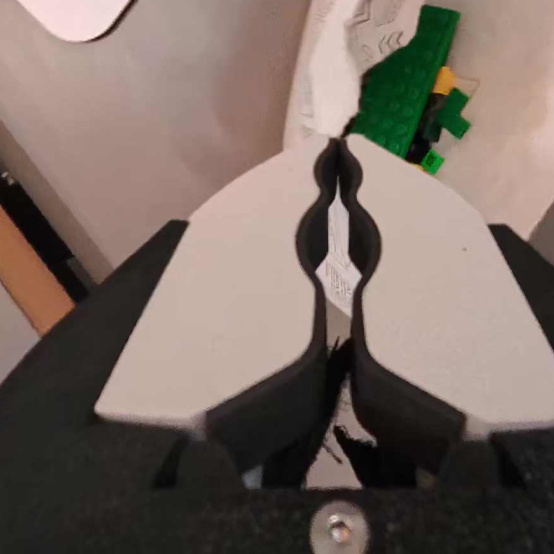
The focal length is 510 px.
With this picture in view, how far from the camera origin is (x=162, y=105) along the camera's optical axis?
28.6cm

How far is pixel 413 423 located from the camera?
73 mm

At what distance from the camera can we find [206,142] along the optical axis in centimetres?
28.6

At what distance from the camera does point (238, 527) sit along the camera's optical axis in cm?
5.7

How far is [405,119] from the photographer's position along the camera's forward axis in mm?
210

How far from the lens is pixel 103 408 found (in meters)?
0.072

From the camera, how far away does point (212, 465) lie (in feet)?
0.212

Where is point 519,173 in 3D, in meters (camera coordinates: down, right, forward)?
(-0.036, 0.084, 0.165)

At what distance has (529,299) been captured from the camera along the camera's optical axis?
0.079m

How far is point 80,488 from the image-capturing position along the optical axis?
2.56 inches
